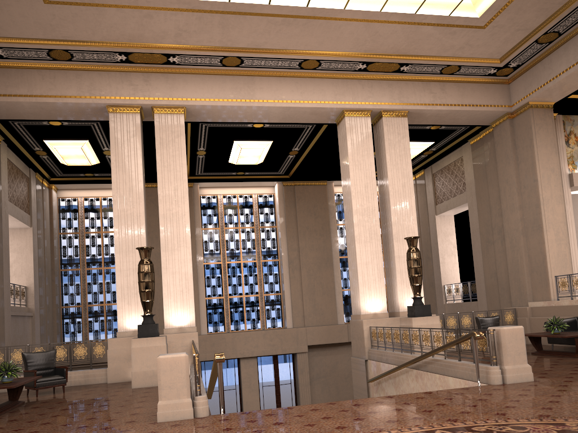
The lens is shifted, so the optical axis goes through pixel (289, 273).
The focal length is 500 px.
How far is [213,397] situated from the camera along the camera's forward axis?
1815 centimetres

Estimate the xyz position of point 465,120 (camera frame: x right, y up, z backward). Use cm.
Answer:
(502, 435, -1411)

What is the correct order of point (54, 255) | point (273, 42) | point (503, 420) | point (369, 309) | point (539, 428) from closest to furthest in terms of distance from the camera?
point (539, 428) < point (503, 420) < point (273, 42) < point (369, 309) < point (54, 255)

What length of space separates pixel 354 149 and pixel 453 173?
5898 millimetres

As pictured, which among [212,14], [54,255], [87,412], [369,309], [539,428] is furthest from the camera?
[54,255]

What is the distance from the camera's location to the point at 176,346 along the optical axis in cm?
1113

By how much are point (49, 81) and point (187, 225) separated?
444 centimetres

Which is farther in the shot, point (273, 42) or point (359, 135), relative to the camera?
point (359, 135)

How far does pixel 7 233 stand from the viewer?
13.2 m

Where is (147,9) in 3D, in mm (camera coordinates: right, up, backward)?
(-2749, 5142, -9667)

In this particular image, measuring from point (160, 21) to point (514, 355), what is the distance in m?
9.09

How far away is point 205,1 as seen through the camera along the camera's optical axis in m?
9.57

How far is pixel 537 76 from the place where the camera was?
1262 centimetres

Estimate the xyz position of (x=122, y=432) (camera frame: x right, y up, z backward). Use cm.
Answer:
(-191, -183, -573)

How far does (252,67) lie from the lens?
475 inches

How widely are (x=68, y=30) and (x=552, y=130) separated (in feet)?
39.2

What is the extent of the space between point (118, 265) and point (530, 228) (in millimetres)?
10606

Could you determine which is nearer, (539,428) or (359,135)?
(539,428)

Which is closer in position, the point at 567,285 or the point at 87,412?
the point at 87,412

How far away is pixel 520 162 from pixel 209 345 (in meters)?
11.6

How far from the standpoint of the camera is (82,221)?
1824 centimetres

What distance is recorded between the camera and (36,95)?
36.5 feet

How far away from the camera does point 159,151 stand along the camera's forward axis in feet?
38.5
